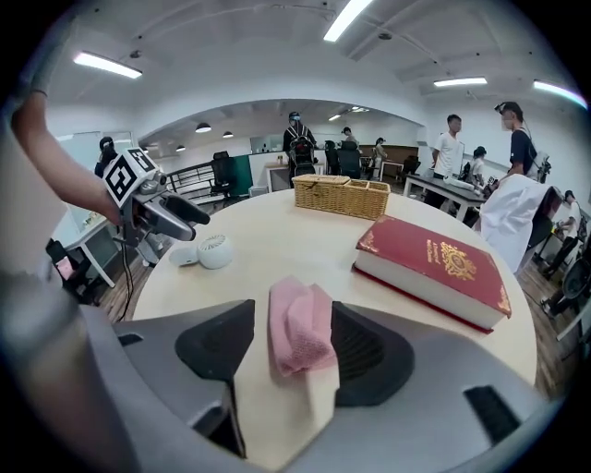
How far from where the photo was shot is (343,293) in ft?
0.636

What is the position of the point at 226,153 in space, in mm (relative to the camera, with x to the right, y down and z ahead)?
(-1556, -1849, 2739)

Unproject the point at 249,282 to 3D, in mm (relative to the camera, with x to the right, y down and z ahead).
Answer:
(-76, 80, 221)

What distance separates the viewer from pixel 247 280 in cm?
22.5

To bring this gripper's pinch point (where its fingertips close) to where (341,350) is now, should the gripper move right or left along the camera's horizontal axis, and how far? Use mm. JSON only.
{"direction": "right", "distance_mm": 34}

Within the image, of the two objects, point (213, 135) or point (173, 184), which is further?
point (213, 135)

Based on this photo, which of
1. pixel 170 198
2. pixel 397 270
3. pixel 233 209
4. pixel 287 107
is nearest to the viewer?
pixel 397 270

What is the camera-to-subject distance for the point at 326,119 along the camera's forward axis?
3937mm

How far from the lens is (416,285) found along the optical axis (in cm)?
15.8

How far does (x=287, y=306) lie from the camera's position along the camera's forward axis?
166 millimetres

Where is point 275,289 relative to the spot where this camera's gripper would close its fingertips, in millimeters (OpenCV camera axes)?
(-22, 30, 95)

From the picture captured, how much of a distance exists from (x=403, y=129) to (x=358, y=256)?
5.860m

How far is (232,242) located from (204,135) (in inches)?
192.11

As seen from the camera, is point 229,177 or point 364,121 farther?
point 364,121

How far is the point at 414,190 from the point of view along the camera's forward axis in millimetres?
3331

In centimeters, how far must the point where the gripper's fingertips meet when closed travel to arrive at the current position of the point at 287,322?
5.8

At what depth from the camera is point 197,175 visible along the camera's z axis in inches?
119.17

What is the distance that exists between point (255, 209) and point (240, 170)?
3.007m

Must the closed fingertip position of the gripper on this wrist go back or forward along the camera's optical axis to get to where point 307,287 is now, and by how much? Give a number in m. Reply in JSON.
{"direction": "forward", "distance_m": 0.095}

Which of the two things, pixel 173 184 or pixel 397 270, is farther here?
pixel 173 184

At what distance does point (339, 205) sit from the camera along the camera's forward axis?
41.8cm

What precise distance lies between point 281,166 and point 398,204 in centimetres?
213.6

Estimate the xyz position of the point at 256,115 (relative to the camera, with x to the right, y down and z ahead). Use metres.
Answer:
(-1.121, -3.453, 3.250)

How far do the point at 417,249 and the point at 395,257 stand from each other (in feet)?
0.186

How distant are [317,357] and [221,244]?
0.760 feet

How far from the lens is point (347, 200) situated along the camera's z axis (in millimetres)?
398

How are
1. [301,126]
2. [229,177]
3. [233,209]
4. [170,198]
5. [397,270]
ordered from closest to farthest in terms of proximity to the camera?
[397,270], [170,198], [233,209], [301,126], [229,177]
